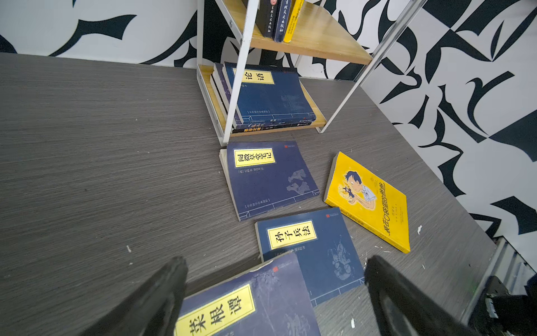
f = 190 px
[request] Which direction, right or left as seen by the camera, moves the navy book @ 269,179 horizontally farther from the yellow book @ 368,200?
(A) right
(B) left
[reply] B
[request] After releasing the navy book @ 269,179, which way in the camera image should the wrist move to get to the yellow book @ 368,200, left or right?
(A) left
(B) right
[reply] B
